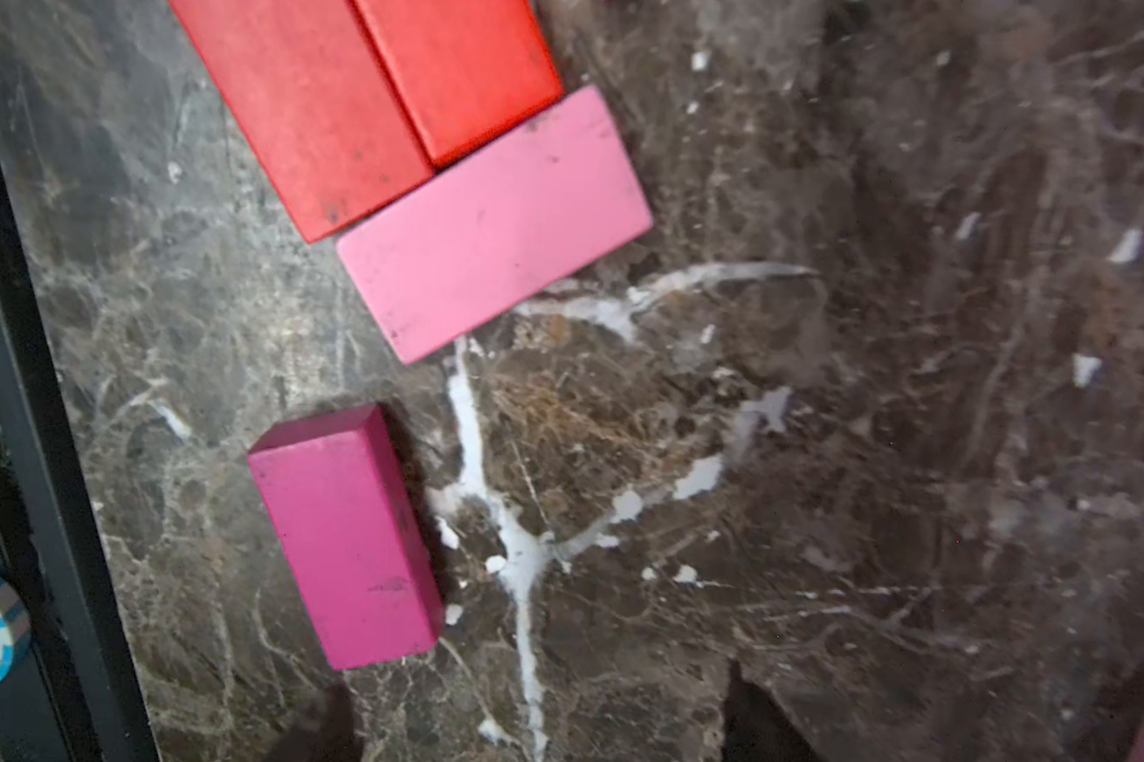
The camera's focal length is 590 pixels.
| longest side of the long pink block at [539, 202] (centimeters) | 6 |
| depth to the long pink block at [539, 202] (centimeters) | 12 |
